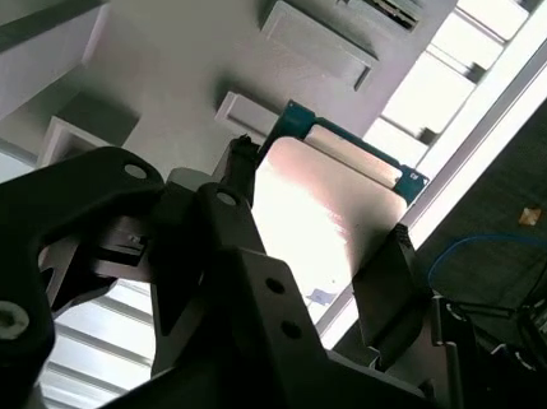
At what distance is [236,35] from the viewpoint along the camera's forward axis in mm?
248

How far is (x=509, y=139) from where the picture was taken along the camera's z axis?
27.9 centimetres

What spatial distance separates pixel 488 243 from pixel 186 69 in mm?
1202

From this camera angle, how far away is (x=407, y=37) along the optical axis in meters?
0.227

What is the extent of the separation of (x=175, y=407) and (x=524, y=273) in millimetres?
1441

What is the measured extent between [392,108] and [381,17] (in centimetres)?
5.9

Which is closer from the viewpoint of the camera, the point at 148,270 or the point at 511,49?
the point at 148,270

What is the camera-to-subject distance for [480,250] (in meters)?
1.297

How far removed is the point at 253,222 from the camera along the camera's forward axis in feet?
0.370

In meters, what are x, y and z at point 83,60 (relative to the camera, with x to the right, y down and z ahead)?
(-0.093, -0.071, 0.252)

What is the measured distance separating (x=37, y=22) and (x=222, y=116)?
95 mm

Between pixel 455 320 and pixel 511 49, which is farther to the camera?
pixel 511 49

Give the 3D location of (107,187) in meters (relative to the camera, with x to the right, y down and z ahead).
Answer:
(-0.033, -0.003, 0.101)

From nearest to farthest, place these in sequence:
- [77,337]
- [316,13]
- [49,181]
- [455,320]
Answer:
[49,181] < [455,320] < [316,13] < [77,337]

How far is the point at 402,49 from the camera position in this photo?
0.250 m

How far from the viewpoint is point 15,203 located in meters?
0.086

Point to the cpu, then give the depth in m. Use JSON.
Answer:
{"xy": [329, 208], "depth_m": 0.148}

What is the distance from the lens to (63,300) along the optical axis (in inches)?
4.20
